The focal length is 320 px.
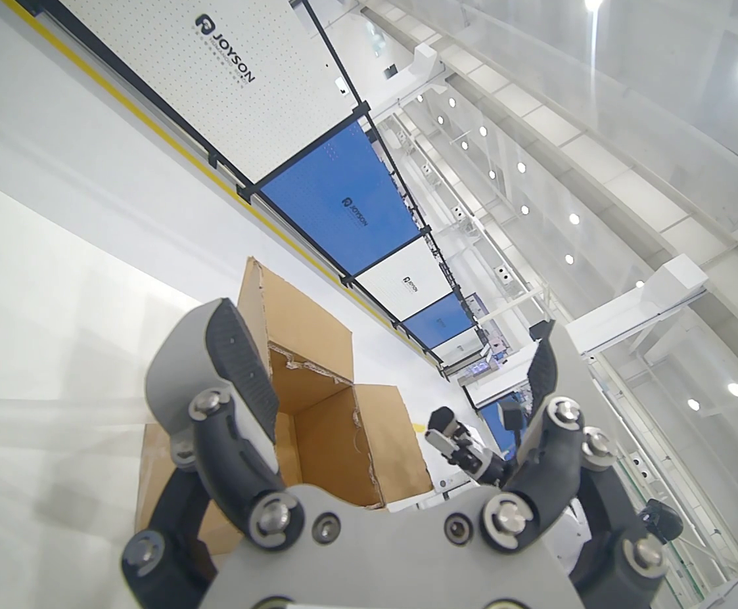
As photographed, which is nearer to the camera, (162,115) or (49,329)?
(49,329)

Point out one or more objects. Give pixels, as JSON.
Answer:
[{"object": "box", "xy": [322, 421]}]

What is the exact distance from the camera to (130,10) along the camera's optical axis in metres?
1.574

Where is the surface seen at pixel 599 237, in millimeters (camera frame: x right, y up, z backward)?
(4367, 1279, -5561)

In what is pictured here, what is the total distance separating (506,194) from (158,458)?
8.361m

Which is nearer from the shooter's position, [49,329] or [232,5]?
[49,329]

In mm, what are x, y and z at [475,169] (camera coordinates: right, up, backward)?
(2679, 3417, -7712)

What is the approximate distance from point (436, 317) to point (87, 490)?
4.751 meters

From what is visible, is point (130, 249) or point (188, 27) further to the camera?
point (188, 27)

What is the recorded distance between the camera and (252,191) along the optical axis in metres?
2.523

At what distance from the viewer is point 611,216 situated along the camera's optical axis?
17.078 feet

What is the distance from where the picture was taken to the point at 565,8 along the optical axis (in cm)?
416.1

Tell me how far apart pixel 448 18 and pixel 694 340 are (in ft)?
25.976

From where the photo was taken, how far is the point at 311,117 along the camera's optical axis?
225.9 cm

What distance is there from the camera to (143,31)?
1.661 meters

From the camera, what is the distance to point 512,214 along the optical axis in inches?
290.62

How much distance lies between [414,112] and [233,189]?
722.4 cm

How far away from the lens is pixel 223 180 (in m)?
2.372
